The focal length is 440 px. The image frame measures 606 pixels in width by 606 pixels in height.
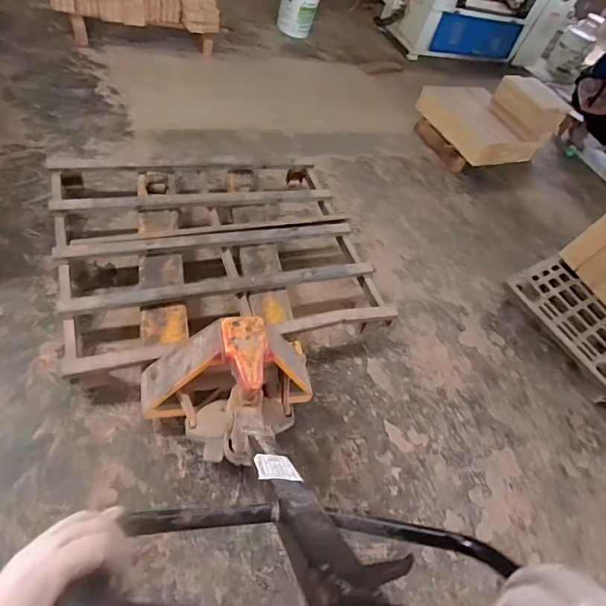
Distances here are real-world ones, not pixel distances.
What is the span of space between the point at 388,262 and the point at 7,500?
5.637 feet

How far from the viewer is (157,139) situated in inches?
86.52

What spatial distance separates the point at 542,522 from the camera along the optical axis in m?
1.523

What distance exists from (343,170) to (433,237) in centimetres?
60.2

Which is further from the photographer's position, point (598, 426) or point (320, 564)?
point (598, 426)

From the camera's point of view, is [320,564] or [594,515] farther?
[594,515]

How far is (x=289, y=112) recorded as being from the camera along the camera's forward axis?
2683 millimetres

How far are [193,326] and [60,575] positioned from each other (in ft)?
4.141

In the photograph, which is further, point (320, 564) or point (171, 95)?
point (171, 95)

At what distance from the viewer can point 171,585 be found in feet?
3.743

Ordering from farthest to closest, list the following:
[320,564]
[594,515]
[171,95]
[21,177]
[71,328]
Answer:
[171,95]
[21,177]
[594,515]
[71,328]
[320,564]

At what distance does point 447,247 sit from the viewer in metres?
2.351

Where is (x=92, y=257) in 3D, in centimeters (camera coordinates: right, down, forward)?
(-78.9, -17.2, 164.2)

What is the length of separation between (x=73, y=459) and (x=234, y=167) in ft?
4.422

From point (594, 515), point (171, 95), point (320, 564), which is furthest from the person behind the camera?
point (171, 95)

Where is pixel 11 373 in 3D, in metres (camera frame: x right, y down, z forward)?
(-0.895, 0.216, 1.345)

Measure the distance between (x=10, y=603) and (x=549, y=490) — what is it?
1774 mm

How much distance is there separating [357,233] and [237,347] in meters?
1.168

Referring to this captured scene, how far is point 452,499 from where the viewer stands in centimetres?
147.4

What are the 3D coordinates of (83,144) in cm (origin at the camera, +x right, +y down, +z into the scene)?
(-101.5, -73.2, 202.8)

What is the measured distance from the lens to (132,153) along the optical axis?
2021 millimetres

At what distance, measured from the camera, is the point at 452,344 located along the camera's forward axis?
1.921m

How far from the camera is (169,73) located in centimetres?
248.0
